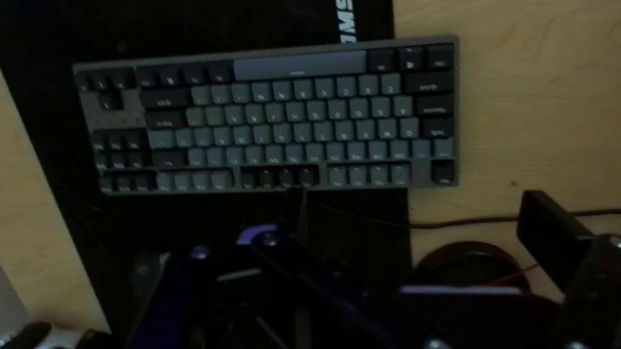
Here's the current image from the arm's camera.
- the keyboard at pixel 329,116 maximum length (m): 0.35
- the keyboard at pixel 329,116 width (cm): 13
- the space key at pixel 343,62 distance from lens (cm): 34
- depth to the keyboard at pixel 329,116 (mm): 353
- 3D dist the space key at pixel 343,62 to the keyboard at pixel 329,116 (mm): 49
